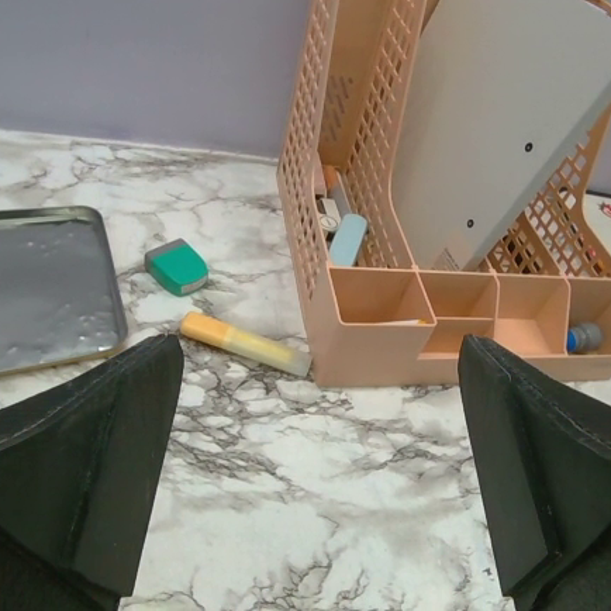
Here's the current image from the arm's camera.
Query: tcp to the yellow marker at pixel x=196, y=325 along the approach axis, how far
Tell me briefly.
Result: About 0.196 m.
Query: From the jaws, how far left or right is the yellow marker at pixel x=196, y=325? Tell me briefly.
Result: Approximately 0.121 m left.
